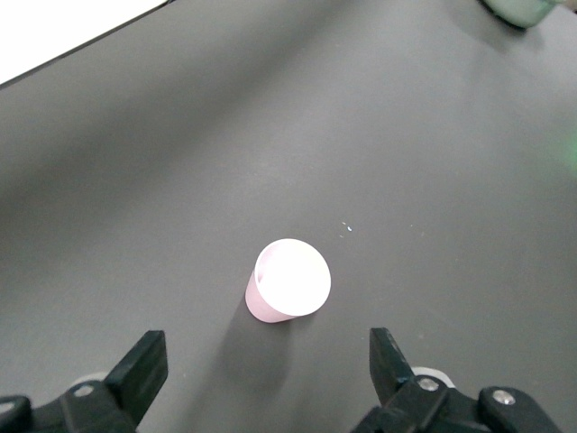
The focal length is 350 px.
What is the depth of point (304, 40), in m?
0.651
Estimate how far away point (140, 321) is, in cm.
34.1
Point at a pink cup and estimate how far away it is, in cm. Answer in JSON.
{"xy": [289, 284], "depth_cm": 37.0}
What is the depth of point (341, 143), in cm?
55.8
